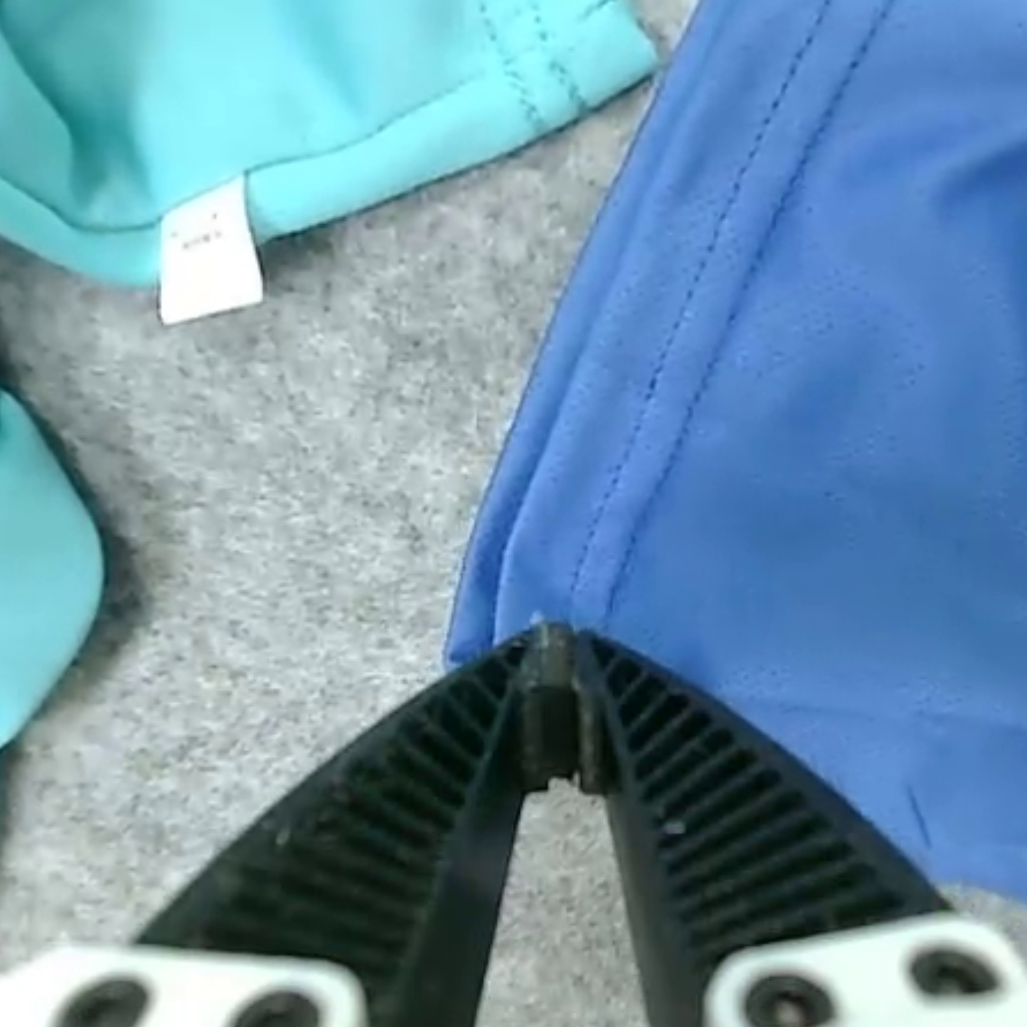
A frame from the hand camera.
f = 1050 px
the small white tag seen at (210, 254) width (real): 1.3 cm
the small white tag seen at (210, 254) observed depth: 14.3 cm
the teal shirt seen at (252, 49) camera range: 14.8 cm
the small white tag seen at (210, 254) to the teal shirt seen at (252, 49) straight line: 3.0 cm
